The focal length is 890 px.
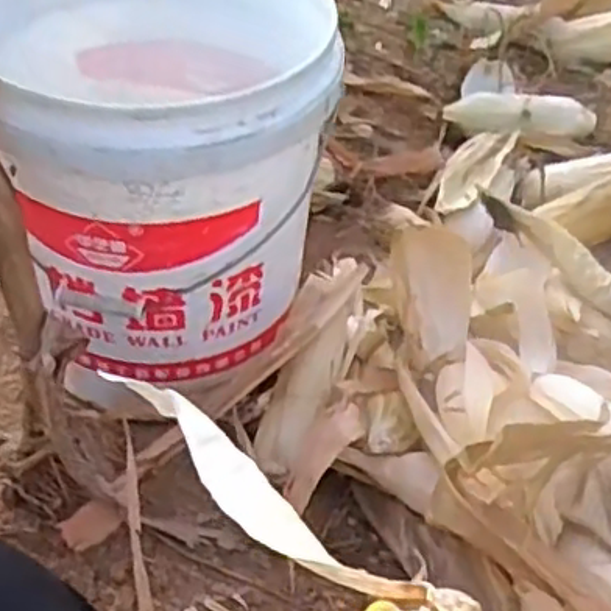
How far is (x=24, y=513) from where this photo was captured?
769 mm

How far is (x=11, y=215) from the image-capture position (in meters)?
0.642

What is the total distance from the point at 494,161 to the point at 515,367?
0.431 m

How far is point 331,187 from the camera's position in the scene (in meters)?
1.133

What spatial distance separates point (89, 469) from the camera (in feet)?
2.300

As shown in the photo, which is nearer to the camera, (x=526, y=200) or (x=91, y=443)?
(x=91, y=443)

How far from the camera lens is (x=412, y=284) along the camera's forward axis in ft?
2.865

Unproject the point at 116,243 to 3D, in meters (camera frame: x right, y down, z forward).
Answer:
(-0.150, -0.048, 0.705)

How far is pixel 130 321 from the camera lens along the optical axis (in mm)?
760

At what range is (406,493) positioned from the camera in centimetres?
79.8

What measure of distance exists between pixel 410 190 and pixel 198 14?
43.7 centimetres

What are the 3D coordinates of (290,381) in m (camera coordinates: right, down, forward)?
(-0.014, 0.072, 0.845)

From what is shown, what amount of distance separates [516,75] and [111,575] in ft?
3.338

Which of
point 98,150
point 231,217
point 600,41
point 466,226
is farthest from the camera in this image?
point 600,41

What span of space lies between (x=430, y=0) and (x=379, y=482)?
106.8 cm

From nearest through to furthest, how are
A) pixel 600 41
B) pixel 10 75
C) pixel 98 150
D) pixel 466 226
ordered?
pixel 98 150 < pixel 10 75 < pixel 466 226 < pixel 600 41

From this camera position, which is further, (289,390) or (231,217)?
(289,390)

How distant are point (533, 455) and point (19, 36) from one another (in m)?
0.577

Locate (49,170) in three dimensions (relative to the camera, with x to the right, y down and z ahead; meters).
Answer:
(-0.188, -0.099, 0.654)

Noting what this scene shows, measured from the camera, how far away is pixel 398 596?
0.925ft

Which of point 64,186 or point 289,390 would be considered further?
point 289,390

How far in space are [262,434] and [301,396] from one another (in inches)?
1.99

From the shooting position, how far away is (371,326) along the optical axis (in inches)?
35.36
